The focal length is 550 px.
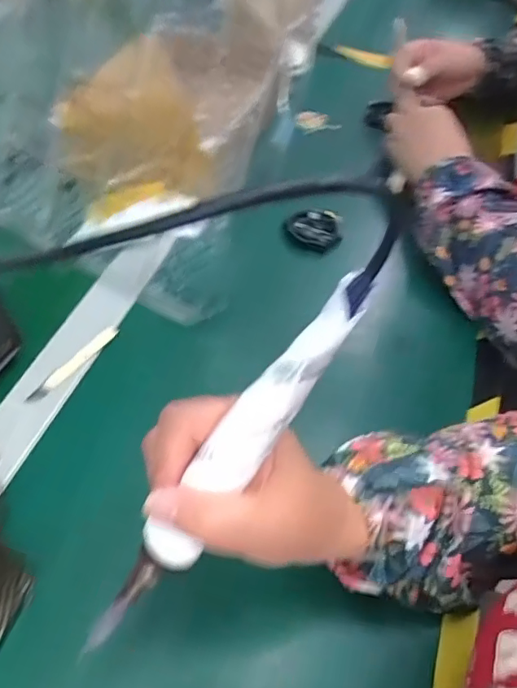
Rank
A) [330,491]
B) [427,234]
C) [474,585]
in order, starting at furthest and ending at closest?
[427,234] → [474,585] → [330,491]

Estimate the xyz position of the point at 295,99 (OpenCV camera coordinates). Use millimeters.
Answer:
(52, -345, 792)

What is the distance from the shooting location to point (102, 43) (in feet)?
1.765

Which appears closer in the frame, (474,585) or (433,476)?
(433,476)

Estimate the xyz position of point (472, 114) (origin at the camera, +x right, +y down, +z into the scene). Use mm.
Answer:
(318, -341, 830)

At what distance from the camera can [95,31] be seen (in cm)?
52.8

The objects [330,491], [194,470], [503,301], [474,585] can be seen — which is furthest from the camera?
[503,301]

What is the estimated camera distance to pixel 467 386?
0.492 meters

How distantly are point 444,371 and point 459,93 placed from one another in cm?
48.4

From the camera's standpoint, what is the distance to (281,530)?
23.6cm

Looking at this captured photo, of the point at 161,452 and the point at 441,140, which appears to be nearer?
the point at 161,452

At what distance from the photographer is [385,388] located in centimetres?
50.6

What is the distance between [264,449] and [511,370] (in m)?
0.315

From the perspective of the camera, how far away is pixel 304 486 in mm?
268

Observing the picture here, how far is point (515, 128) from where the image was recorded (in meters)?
0.767

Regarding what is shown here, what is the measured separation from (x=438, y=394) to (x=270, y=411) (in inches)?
12.65

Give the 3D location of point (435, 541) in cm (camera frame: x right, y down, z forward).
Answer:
(9.1, 10.2, 28.2)

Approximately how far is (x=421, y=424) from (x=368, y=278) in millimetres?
339

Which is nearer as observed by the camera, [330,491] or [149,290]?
[330,491]

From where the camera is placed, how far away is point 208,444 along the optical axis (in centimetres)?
22.9

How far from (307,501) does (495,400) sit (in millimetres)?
236

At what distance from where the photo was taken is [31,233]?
50.4cm

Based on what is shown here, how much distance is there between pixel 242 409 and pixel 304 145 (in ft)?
1.863
